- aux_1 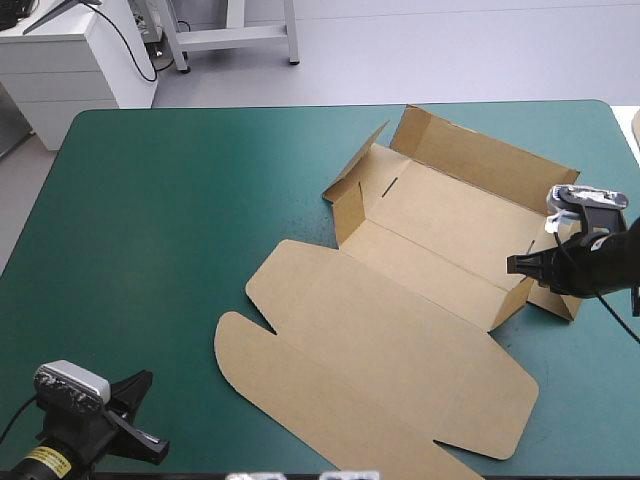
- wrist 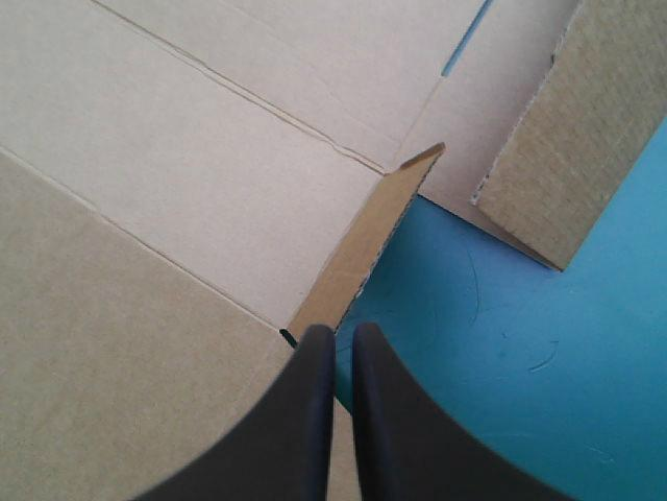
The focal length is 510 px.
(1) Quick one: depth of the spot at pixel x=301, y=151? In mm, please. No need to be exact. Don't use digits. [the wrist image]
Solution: two hundred eighty-eight millimetres
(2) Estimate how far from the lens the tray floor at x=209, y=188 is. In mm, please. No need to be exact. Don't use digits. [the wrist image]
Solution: two hundred ninety-five millimetres
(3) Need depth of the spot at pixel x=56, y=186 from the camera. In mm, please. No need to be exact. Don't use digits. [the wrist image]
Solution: three hundred seven millimetres
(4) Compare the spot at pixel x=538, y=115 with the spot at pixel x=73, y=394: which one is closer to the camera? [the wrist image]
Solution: the spot at pixel x=538, y=115
